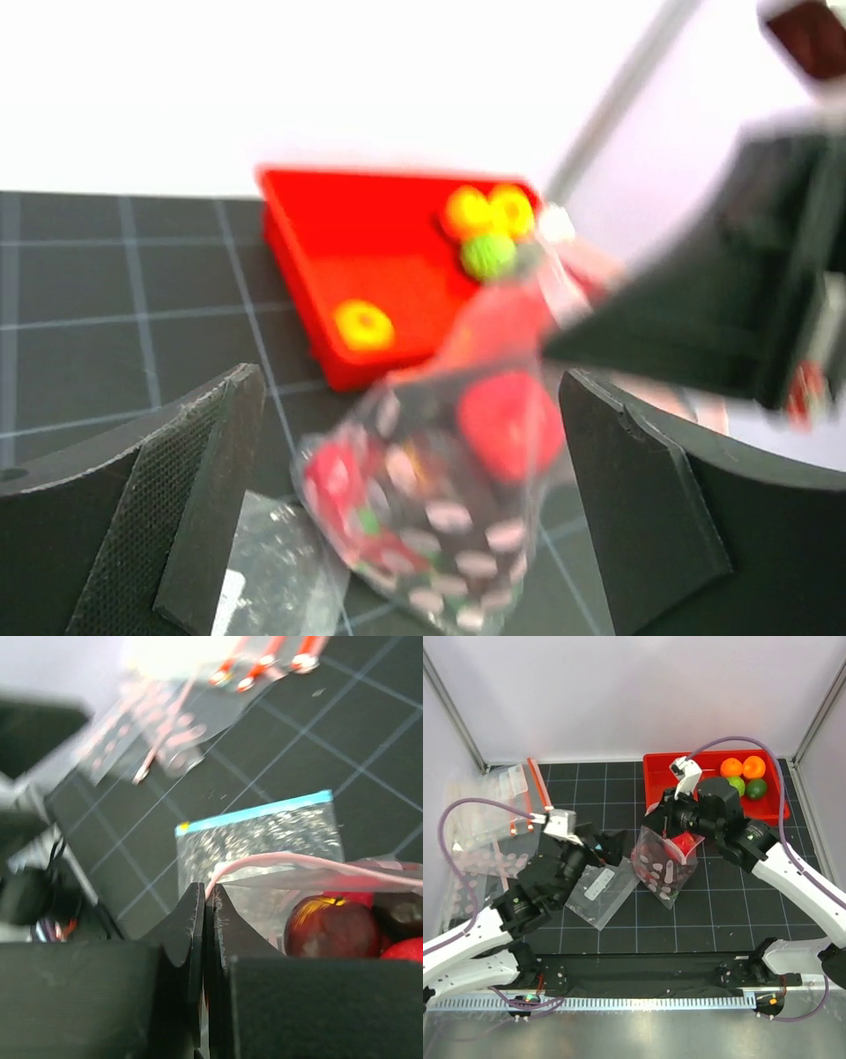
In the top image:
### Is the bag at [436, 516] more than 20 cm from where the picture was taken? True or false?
True.

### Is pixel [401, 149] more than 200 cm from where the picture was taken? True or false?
False.

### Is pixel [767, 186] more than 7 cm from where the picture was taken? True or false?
True.

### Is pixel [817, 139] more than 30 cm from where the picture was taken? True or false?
False.

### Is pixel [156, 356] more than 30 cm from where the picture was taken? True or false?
True.

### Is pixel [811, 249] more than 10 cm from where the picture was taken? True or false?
True.

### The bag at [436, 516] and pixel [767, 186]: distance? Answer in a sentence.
Between the bag at [436, 516] and pixel [767, 186], the distance is 25.9 cm.

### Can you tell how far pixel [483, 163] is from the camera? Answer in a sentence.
The z-distance from the camera to pixel [483, 163] is 85.2 cm.

